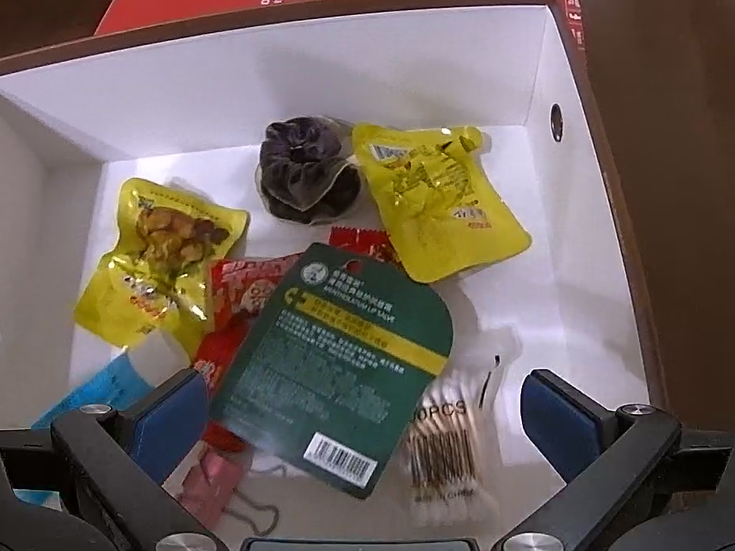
For a robot that picked up the yellow snack pouch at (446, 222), which way would it carry it to reach the green card packet, left or right in the frame?
Answer: left
Robot gripper fingers open to 21 centimeters: is the green card packet too wide to fit between them? Yes or no?
Answer: no
To reach the yellow snack pouch, which vertical direction in the picture must the green card packet travel?
Answer: up
